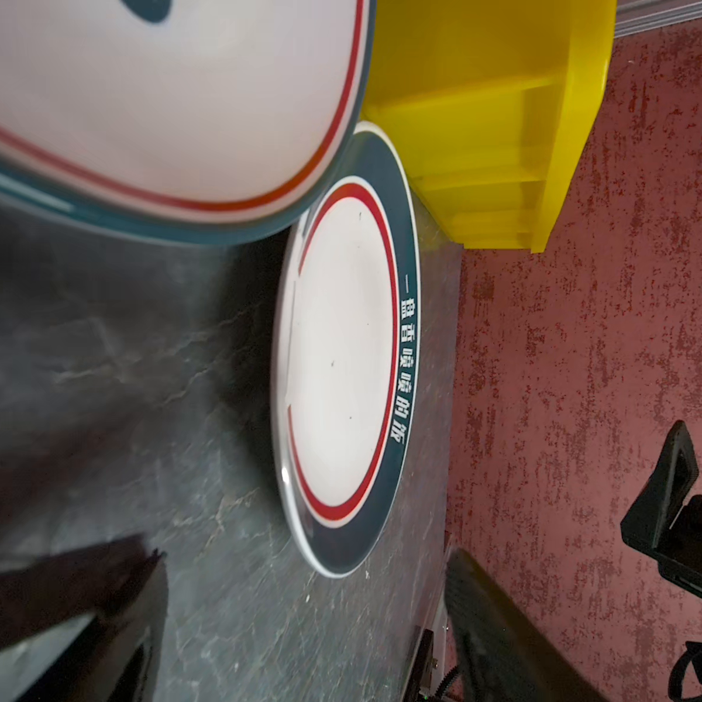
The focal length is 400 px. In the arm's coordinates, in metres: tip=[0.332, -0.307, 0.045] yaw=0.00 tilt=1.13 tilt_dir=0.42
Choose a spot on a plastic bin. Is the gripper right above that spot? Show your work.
Plastic bin: at (485, 86)
Going straight down, the gripper lands at: (193, 540)
Offset right in the picture ≈ 0.101 m
Offset up in the picture ≈ 0.143 m
Picture right, in the arm's axes = (cos(yaw), sin(yaw)) = (cos(0.00), sin(0.00)) = (1.000, 0.000)
Picture up, in the arm's axes = (-sin(yaw), cos(yaw)) = (0.000, 1.000)
Move = offset right × picture right + offset up × picture up = 0.101 × (1.000, 0.000) + 0.143 × (0.000, 1.000) = (0.101, 0.143) m
Target = tip + move = (0.332, -0.307) + (0.101, 0.143) = (0.433, -0.164) m
Length of the move = √(0.101² + 0.143²) = 0.175 m
Lined up (within 0.02 m)? 0.175 ≥ 0.02, so no
